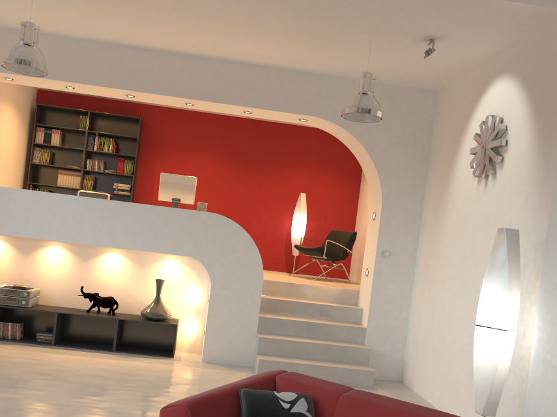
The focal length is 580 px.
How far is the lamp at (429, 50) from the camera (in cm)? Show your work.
Edge pixels: (433, 38), (424, 59)
Actual span: about 20.6 cm
Span in the image = sqrt((433 - 424)^2 + (59 - 38)^2) = 23 px
Depth = focal length * actual span / span in the image = 580 * 20.6 / 23 = 519.5 cm
